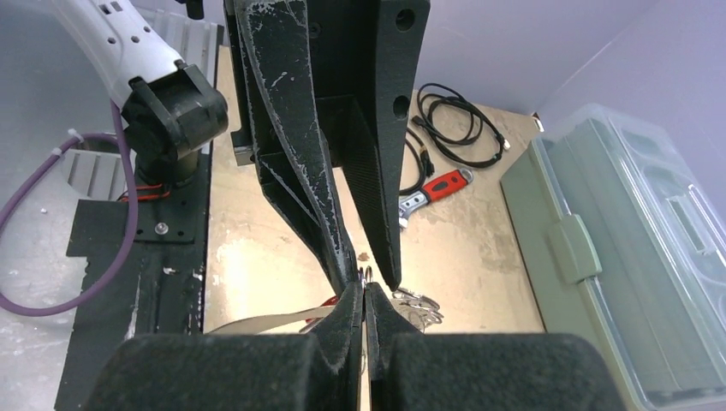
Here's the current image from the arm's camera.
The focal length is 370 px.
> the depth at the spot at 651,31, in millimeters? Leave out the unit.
699
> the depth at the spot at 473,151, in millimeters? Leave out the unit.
733
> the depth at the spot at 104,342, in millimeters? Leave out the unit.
349
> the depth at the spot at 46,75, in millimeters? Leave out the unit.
456
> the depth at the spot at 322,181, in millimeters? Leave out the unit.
146
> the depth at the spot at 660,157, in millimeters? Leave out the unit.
554
